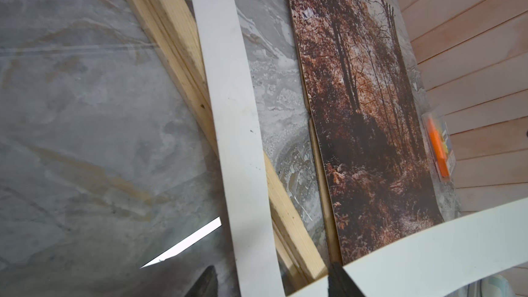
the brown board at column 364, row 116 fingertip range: 21.6cm.
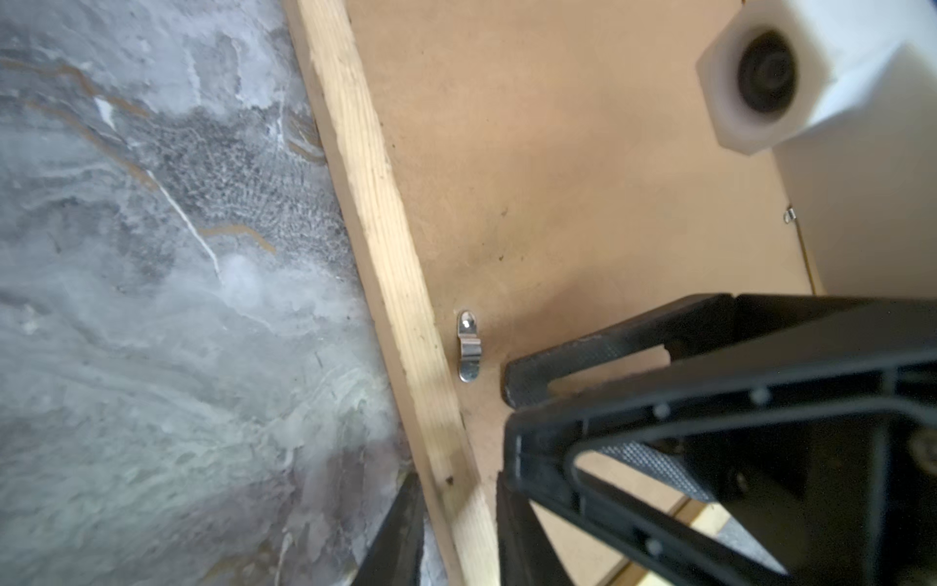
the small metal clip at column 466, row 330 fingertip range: 4.8cm.
